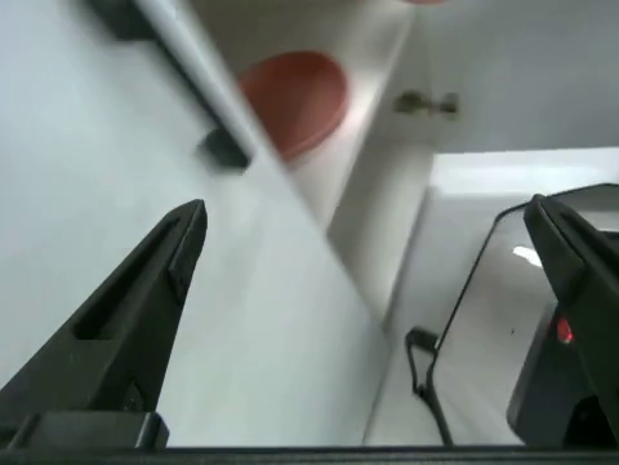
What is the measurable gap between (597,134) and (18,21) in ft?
2.216

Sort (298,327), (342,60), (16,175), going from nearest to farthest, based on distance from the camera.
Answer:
(16,175), (298,327), (342,60)

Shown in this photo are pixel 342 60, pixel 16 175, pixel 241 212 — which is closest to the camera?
pixel 16 175

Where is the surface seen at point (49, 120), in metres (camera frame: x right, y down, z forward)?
(-0.075, -0.032, 0.126)

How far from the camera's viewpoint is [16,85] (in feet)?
0.385

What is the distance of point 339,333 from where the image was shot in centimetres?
37.2

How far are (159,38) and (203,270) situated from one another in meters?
0.100

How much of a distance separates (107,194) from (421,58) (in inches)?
19.39

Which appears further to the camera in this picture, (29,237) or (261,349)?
(261,349)

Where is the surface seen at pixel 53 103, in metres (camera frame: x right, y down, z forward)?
(-0.074, -0.037, 0.127)

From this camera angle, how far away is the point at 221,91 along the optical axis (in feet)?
0.630

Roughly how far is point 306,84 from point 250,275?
0.929 ft

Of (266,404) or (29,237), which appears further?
(266,404)

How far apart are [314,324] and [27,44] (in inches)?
9.73

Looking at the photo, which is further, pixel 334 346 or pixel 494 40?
pixel 494 40

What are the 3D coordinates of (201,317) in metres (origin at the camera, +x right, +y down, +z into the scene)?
(-0.052, 0.041, 0.205)

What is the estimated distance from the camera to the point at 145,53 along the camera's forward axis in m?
0.151

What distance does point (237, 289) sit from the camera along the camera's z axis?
227mm

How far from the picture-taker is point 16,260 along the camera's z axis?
12.4cm

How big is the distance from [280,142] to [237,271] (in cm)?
22.7

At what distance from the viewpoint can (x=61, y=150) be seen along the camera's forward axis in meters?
0.131

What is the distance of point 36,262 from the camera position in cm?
13.0

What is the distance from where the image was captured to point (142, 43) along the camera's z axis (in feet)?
0.490
